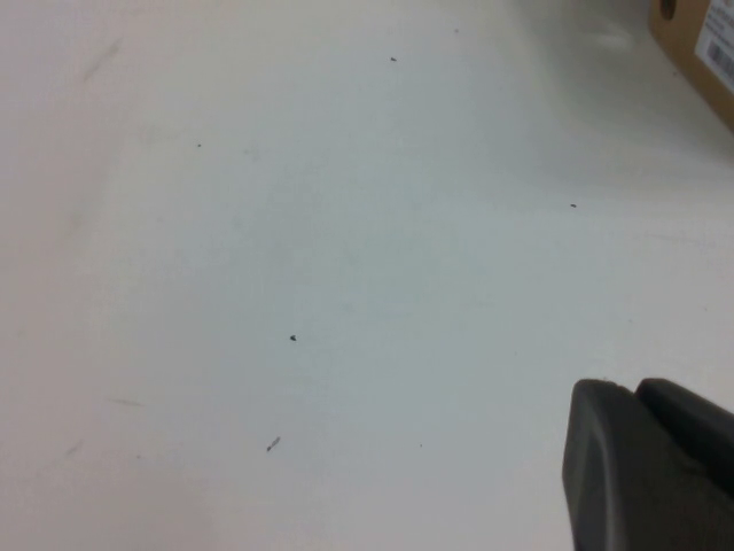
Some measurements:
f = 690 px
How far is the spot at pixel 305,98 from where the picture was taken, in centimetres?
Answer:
43.6
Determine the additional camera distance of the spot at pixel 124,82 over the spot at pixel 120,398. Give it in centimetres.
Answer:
17.5
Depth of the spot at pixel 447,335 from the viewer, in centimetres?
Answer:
29.4
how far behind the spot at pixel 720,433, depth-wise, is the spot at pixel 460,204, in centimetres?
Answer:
26.8
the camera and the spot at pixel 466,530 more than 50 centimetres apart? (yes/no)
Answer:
No.
